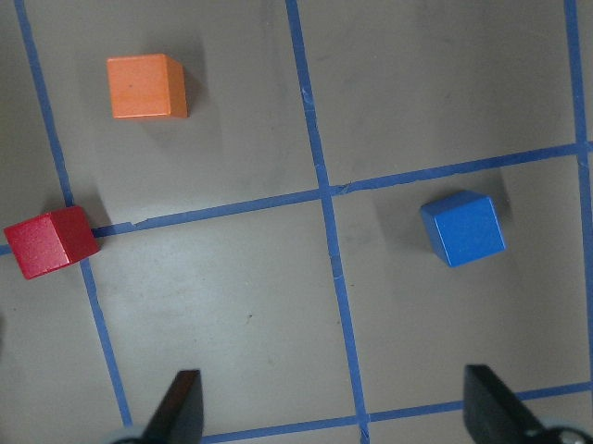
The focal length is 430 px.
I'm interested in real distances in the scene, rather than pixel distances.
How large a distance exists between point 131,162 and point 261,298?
182 mm

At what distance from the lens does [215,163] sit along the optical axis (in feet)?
1.333

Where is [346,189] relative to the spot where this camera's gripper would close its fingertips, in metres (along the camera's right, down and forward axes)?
(0.033, -0.089, 0.246)

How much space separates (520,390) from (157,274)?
0.382 m

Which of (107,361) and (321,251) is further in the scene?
(107,361)

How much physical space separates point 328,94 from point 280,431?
345 millimetres

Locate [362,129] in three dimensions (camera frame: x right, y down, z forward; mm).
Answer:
(59, -85, 396)

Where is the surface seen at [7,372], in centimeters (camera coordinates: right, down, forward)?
(-30.8, 15.9, 45.3)

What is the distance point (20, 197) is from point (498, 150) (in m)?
0.457

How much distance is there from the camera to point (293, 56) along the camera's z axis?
387 millimetres

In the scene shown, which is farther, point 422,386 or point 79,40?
point 422,386

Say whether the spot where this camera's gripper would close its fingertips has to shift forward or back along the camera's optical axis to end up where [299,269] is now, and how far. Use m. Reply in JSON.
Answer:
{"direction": "forward", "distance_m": 0.261}

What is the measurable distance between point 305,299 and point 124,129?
0.236m

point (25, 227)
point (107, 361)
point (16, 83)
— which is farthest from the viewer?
point (107, 361)

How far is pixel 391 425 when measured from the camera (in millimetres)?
446

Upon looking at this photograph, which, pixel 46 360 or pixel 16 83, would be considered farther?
pixel 46 360

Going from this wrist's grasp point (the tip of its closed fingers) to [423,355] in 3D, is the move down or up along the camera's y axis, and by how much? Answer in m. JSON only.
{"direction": "down", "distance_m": 0.076}

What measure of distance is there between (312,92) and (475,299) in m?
0.253

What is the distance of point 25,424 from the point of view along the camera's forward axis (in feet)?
1.519

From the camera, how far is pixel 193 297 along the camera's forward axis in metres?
0.430

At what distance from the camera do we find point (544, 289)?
0.415 metres

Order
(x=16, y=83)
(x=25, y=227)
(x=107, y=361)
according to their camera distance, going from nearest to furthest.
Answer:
(x=25, y=227) < (x=16, y=83) < (x=107, y=361)

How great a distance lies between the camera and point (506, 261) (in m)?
0.412

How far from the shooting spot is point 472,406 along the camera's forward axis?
0.454 ft

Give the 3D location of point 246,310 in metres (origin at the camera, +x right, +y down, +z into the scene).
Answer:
(-0.052, 0.088, 0.430)

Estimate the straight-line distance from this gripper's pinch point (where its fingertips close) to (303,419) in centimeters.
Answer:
32.5

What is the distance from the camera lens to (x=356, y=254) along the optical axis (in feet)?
1.365
